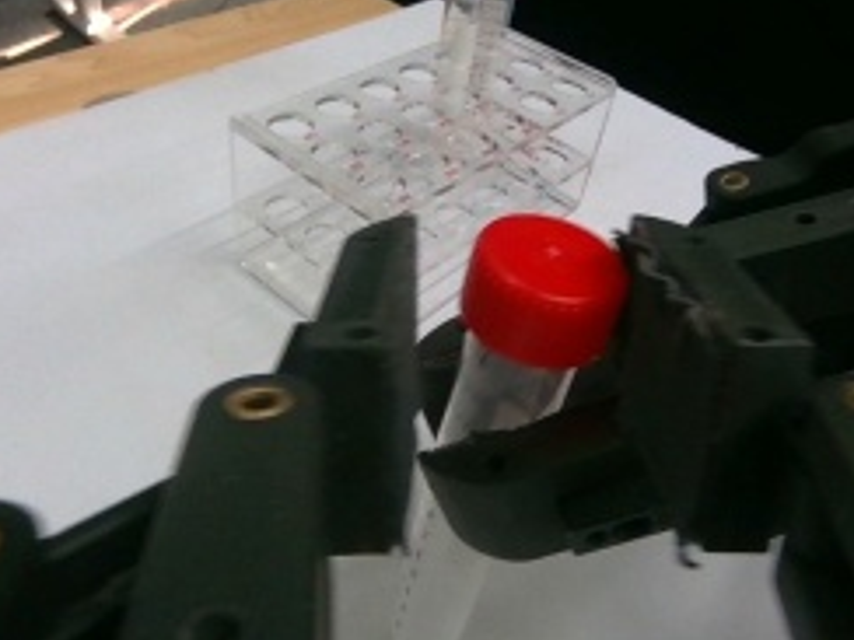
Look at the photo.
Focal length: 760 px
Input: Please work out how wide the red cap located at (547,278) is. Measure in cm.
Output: Close to 2.0 centimeters.
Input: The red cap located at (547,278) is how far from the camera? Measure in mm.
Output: Approximately 98 millimeters.
